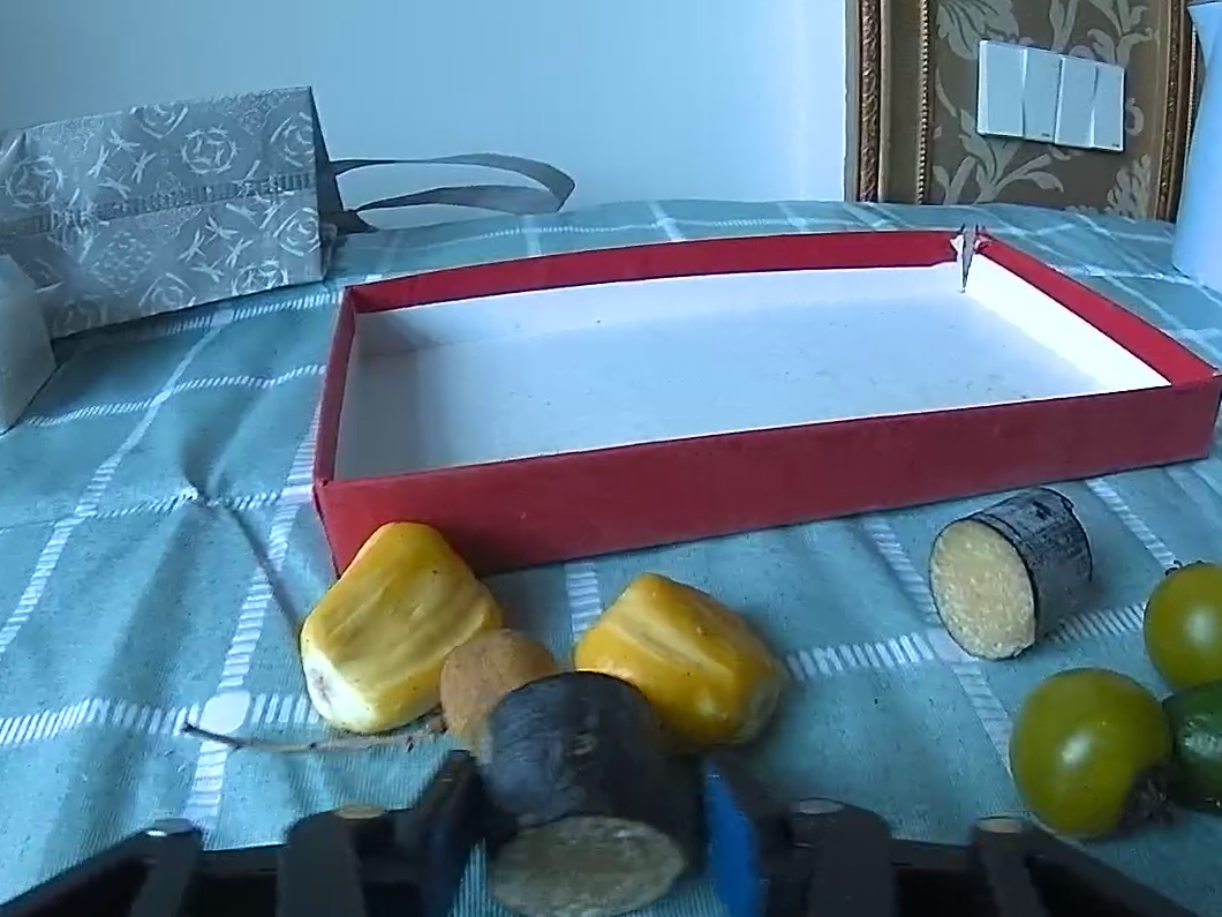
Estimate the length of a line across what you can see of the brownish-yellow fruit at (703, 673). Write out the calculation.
Physical span ≈ 4.0 cm
Edge pixels: (610, 607), (767, 720)
Apparent span = √((767 − 610)² + (720 − 607)²) = 193 px
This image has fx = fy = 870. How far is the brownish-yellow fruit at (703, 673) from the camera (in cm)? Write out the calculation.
Depth = focal length × physical span / apparent span = 870 × 4.0 / 193 = 18.0 cm
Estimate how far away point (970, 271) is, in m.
0.40
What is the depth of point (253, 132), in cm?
40.9
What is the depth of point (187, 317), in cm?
44.2
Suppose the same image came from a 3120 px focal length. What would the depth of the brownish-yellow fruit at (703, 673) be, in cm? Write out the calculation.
Depth = focal length × physical span / apparent span = 3120 × 4.0 / 193 = 64.7 cm
